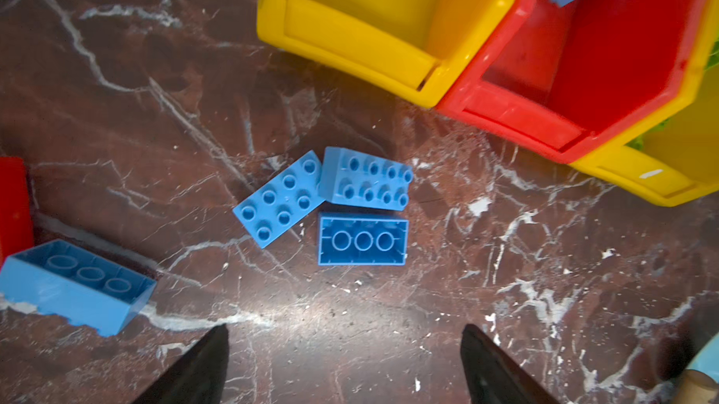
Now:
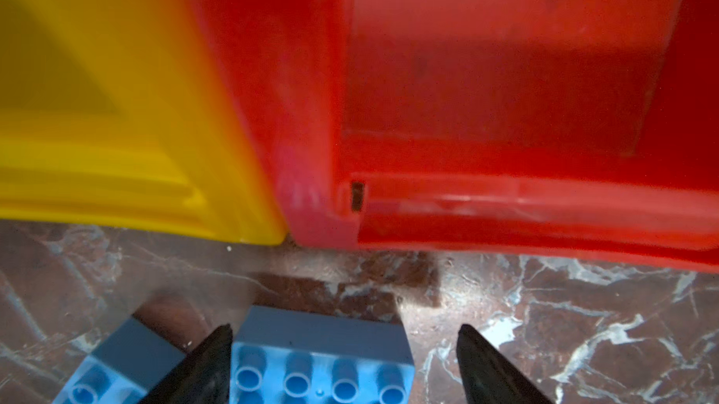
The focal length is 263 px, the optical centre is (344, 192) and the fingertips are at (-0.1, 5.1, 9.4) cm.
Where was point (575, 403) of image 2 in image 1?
[508, 255]
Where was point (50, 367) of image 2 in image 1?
[246, 172]
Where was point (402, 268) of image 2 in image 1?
[447, 159]
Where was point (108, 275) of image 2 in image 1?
[307, 124]
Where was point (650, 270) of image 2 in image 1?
[541, 186]
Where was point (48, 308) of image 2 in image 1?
[264, 134]
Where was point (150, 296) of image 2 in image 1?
[325, 142]
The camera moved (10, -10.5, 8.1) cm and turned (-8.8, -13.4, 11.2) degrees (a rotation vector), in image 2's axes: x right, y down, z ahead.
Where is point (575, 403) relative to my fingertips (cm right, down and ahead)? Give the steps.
In image 1: (508, 255)
Lens distortion: small
Corrected for the turn = (508, 255) rotated by (8.8, 13.4, -11.2) degrees = (613, 176)
Disparity in y = 176 - 403 = -227 px
Pixels from centre = 176 - 192 = -16 px
Depth = (focal length × move down - pixels from centre × move ahead) / disparity = (263 × (-10.5) - (-16) × 8.1) / (-227) = (-2761.5 - (-129.6)) / (-227) = -2631.9 / (-227) = 11.6 cm
Right of the camera ≈ 10.2 cm
Down from the camera ≈ 8.8 cm
From the fingertips = (right, down, depth) - fingertips = (10.2, 8.8, 11.6) - (-0.1, 5.1, 9.4) = (10.3, 3.7, 2.2) cm
Is that point where the fingertips would close? no
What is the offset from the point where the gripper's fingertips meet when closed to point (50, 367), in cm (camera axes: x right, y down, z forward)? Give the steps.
In image 1: (246, 172)
Lens distortion: small
Corrected for the turn = (246, 172) rotated by (8.8, 13.4, -11.2) degrees = (304, 146)
Disparity in x = 304 - 50 = 254 px
Pixels from centre = 304 - 344 = -40 px
Depth = (focal length × move right - pixels from centre × move ahead) / disparity = (263 × 10 - (-40) × 8.1) / 254 = (2630 - (-324)) / 254 = 2954 / 254 = 11.6 cm
Right of the camera ≈ -13.0 cm
Down from the camera ≈ 7.2 cm
From the fingertips = (right, down, depth) - fingertips = (-13.0, 7.2, 11.6) - (-0.1, 5.1, 9.4) = (-12.9, 2.1, 2.2) cm
Is that point where the fingertips would close? no
